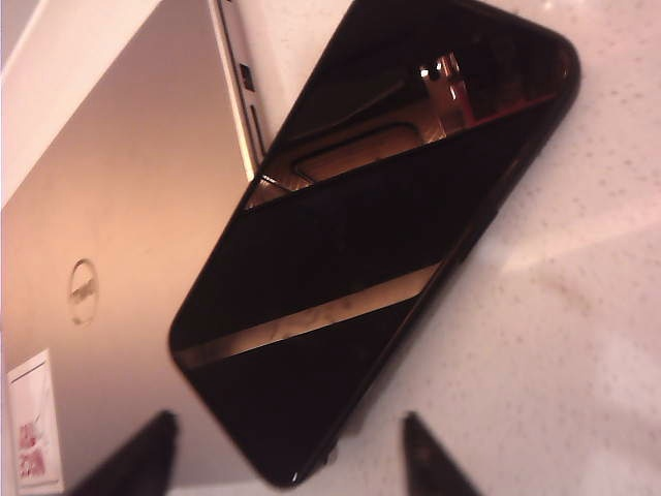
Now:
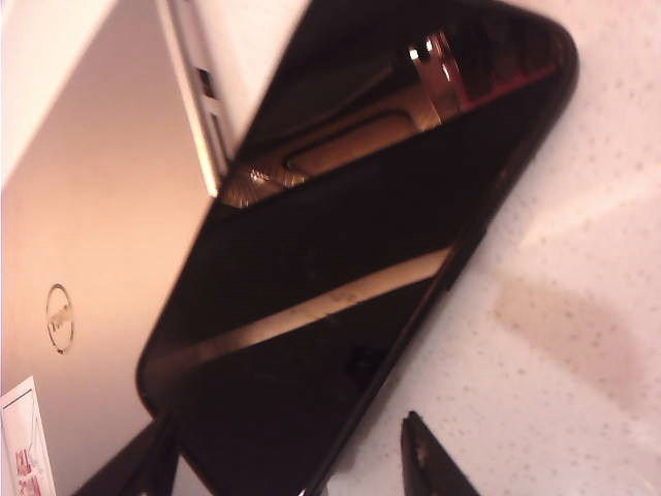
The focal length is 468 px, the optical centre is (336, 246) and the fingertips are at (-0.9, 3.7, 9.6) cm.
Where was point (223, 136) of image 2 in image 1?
[260, 128]
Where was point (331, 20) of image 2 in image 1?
[363, 29]
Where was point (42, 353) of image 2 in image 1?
[61, 327]
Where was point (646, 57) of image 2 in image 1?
[640, 71]
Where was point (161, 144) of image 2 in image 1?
[203, 130]
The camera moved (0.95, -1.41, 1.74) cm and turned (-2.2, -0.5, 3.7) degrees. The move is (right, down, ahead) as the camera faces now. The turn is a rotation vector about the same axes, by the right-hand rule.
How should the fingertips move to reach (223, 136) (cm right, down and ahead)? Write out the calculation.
In image 1: (260, 128)
Lens distortion: small
Corrected for the turn = (260, 128) rotated by (2.2, 0.5, -3.7) degrees = (255, 114)
Shift in x = 255 − 223 = 32 px
Pixels from centre = 255 − 336 = -81 px
Depth = (focal length × move right − pixels from centre × move ahead) / shift = (468 × 0.95 − (-81) × 1.74) / 32 = (444.6 − (-140.94)) / 32 = 585.54 / 32 = 18.3 cm
Right of the camera = (x − centre x) × depth / focal length = (223 − 336) × 18.3 / 468 = -4.4 cm
Down from the camera = (y − centre y) × depth / focal length = (136 − 246) × 18.3 / 468 = -4.3 cm
Offset = (right, down, depth) − fingertips = (-4.4, -4.3, 18.3) − (-0.9, 3.7, 9.6) = (-3.5, -8.0, 8.7) cm
Between the fingers? no
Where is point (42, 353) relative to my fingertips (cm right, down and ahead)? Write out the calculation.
In image 1: (61, 327)
Lens distortion: small
Corrected for the turn = (61, 327) rotated by (2.2, 0.5, -3.7) degrees = (73, 325)
Shift in x = 73 − 42 = 31 px
Pixels from centre = 73 − 336 = -263 px
Depth = (focal length × move right − pixels from centre × move ahead) / shift = (468 × 0.95 − (-263) × 1.74) / 31 = (444.6 − (-457.62)) / 31 = 902.22 / 31 = 29.1 cm
Right of the camera ≈ -18.1 cm
Down from the camera ≈ 6.6 cm
Offset = (right, down, depth) − fingertips = (-18.1, 6.6, 29.1) − (-0.9, 3.7, 9.6) = (-17.2, 2.9, 19.5) cm
Between the fingers? no
